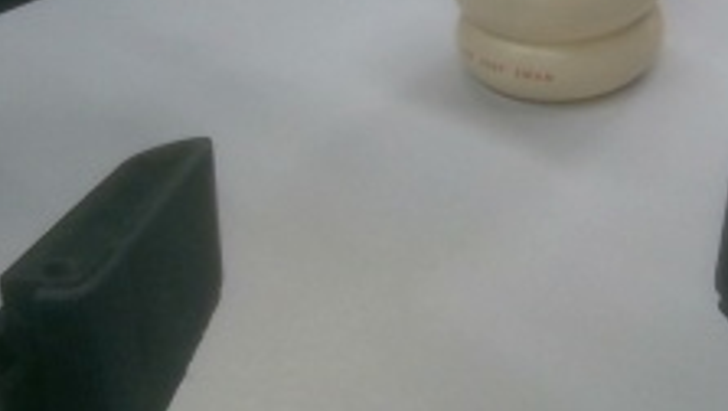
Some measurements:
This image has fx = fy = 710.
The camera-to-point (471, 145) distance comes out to 32.1 cm.
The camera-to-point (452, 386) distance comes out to 22.9 cm.
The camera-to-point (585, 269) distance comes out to 25.6 cm.
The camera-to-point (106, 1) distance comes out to 51.7 cm.
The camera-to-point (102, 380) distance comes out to 6.9 cm.
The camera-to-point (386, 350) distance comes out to 24.4 cm.
